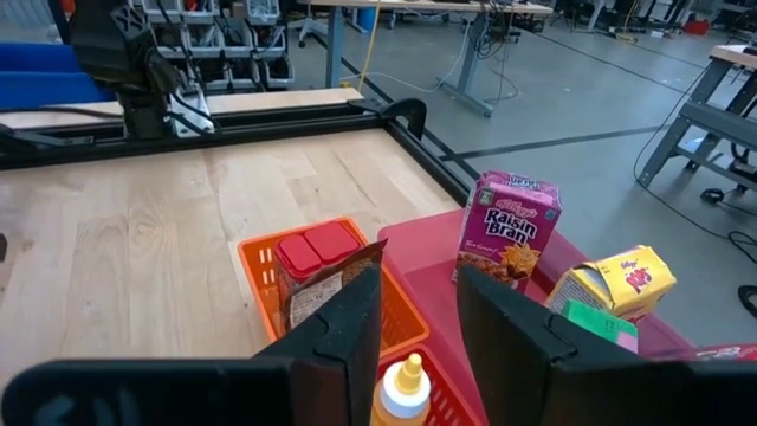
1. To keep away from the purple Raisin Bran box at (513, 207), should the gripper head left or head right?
Left
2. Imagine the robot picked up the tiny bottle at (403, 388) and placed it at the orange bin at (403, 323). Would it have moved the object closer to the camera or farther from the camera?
Farther
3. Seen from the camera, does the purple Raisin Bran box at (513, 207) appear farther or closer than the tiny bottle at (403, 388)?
Farther
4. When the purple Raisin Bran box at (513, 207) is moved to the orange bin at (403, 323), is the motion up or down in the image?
Down
